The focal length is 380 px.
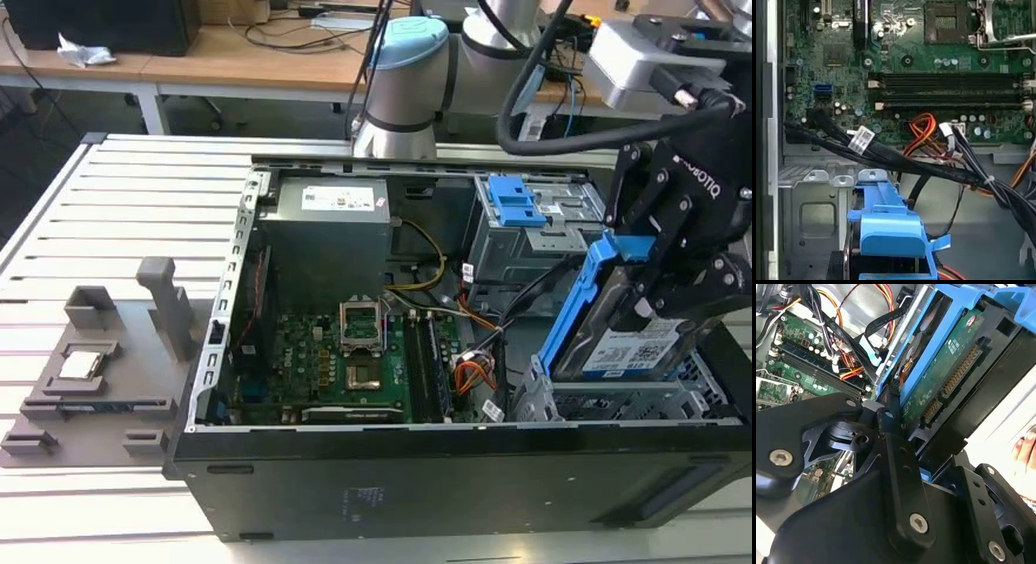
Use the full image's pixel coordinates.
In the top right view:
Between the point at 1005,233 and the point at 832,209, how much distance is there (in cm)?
17.9

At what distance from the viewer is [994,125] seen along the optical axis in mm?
382

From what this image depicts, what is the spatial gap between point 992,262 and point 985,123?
145 mm

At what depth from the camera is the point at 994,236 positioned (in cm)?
40.6

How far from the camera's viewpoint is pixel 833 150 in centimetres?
30.9

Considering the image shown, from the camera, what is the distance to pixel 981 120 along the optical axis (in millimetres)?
372

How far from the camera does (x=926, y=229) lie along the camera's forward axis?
396 millimetres

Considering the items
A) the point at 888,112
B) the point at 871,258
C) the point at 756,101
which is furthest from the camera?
the point at 888,112

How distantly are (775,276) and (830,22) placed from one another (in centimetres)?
24.2

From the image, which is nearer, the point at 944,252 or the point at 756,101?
the point at 756,101

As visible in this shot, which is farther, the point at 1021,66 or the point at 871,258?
the point at 1021,66

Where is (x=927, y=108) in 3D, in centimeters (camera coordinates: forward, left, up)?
(36.4, -2.9, 3.0)

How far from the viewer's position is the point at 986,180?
0.323 meters

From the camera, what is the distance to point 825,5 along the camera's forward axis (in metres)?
0.348

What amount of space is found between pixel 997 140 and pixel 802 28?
0.721ft

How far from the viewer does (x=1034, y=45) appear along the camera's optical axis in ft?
1.208

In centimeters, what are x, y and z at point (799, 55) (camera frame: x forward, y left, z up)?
(35.8, 9.3, 8.2)
